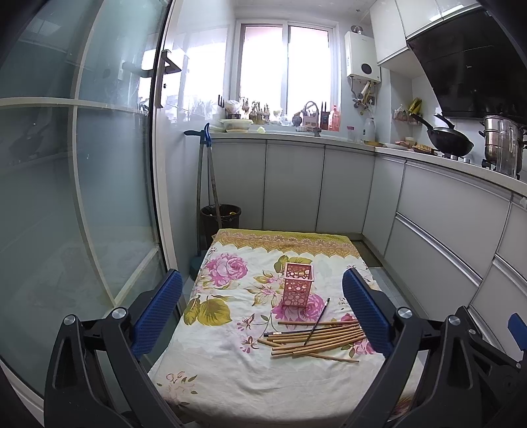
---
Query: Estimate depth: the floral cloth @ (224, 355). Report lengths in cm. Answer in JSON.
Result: {"result_cm": 35.2}
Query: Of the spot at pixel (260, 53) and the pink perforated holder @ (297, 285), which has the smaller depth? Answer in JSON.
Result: {"result": "pink perforated holder @ (297, 285)"}
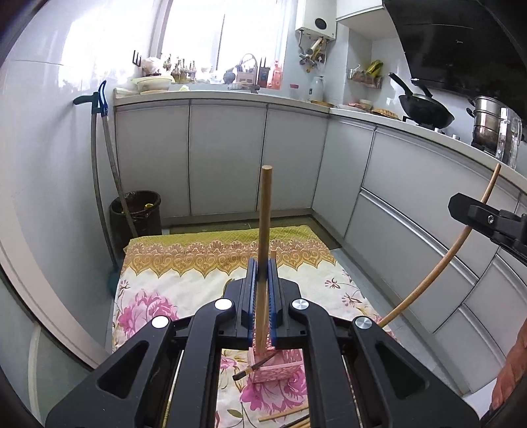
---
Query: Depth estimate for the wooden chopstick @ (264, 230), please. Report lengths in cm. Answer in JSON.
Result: {"result_cm": 11.4}
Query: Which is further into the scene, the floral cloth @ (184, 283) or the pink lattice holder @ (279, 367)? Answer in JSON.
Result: {"result": "floral cloth"}
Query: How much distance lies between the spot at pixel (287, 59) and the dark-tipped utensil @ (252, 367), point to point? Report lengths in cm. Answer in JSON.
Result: {"result_cm": 184.9}
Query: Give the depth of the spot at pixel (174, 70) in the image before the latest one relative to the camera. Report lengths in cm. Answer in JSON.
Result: {"result_cm": 41.0}
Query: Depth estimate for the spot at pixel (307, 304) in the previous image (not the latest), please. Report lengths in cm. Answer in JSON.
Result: {"result_cm": 52.5}
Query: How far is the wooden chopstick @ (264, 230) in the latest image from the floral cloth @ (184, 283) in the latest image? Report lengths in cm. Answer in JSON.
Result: {"result_cm": 40.5}
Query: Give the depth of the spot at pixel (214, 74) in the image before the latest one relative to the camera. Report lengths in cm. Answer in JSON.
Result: {"result_cm": 122.8}
